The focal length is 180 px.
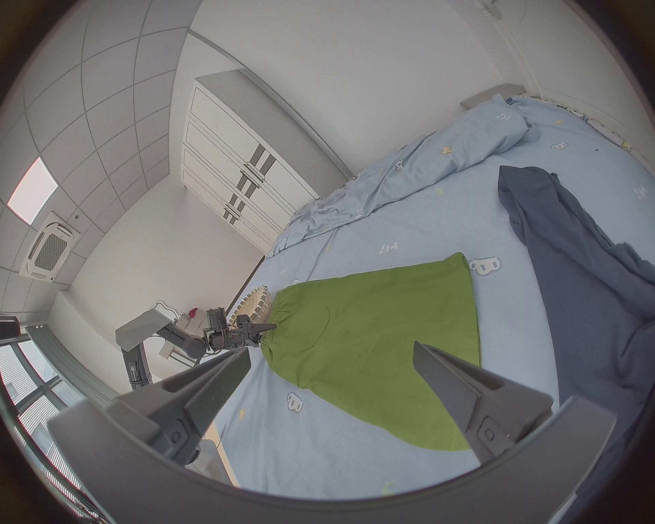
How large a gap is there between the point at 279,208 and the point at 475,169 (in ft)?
5.33

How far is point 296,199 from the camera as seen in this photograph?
4.946 feet

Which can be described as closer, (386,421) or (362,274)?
(386,421)

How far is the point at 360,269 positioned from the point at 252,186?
1.58m

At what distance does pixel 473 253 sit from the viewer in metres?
0.25

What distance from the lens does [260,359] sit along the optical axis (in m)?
0.49

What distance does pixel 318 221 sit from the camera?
0.89 metres

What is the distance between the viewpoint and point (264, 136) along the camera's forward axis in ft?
3.72

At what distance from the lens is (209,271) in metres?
3.19

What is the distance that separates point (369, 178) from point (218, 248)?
3604 millimetres

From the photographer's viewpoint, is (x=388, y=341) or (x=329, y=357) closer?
(x=388, y=341)

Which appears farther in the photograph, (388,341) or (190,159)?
(190,159)

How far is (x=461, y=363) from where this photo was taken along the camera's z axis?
58 mm

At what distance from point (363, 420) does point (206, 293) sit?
3815 millimetres

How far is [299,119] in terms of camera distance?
4.411 ft

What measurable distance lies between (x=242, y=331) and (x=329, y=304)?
25.8cm

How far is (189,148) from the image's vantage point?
4.598 feet

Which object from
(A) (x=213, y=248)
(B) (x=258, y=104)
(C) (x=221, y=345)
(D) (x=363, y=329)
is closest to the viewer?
(D) (x=363, y=329)

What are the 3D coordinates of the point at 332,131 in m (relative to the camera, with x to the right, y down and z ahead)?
(0.058, -1.176, 1.368)

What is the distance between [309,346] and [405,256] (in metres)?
0.28

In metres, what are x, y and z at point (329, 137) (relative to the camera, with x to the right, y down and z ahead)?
(0.031, -1.148, 1.423)

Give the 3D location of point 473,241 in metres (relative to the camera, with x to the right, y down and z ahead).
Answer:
(0.264, -0.038, 0.260)

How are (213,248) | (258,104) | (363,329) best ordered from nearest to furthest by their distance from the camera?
(363,329) → (258,104) → (213,248)
